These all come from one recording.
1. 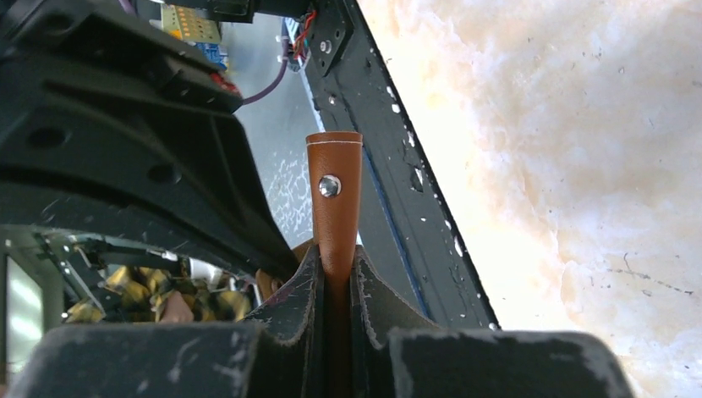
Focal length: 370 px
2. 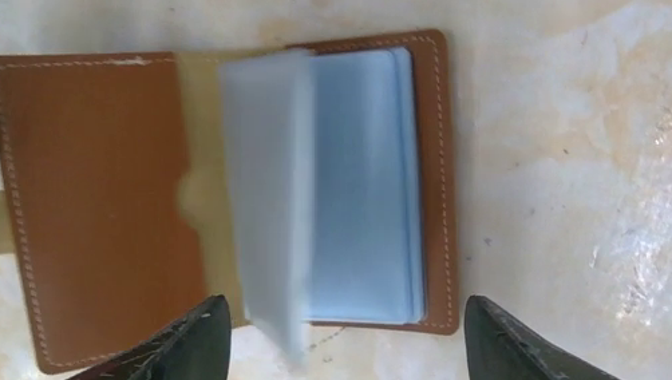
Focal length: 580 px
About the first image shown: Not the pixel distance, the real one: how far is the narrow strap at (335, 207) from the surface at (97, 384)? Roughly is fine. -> 81 mm
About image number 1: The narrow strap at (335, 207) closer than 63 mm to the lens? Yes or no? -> No
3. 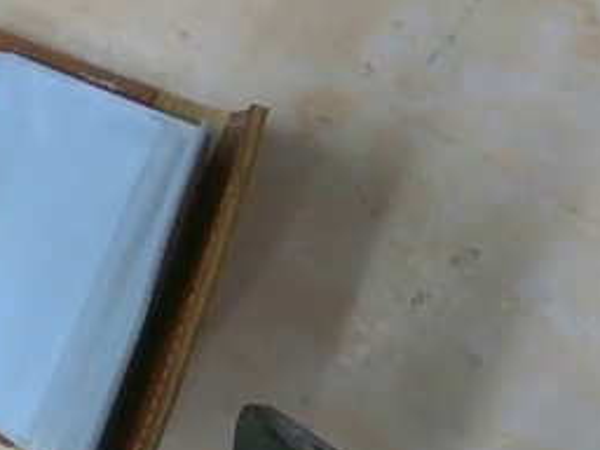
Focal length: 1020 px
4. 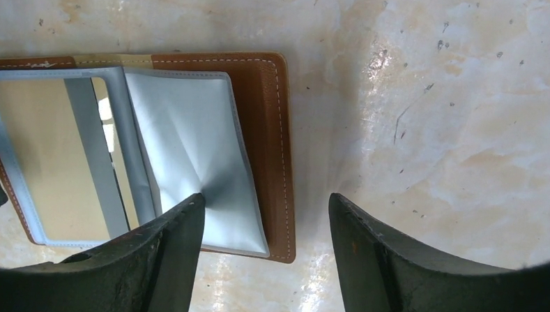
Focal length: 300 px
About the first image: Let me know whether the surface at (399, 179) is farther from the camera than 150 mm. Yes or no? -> Yes
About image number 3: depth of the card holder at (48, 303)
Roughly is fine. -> 258 mm
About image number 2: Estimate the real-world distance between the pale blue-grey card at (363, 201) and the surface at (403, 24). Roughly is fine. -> 61 mm
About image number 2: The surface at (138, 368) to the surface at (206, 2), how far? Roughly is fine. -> 159 mm
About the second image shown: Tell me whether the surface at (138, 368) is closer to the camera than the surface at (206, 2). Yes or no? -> Yes
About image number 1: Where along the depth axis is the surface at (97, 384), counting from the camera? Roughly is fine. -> 30 mm
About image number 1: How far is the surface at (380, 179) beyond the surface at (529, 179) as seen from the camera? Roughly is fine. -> 126 mm
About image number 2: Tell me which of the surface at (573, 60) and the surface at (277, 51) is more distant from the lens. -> The surface at (277, 51)
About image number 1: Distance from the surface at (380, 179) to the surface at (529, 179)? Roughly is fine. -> 148 mm
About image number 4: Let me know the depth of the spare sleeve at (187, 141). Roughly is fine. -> 140 mm
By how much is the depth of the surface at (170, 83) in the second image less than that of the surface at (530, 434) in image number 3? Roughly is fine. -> 33 mm
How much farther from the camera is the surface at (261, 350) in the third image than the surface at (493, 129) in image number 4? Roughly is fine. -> 119 mm
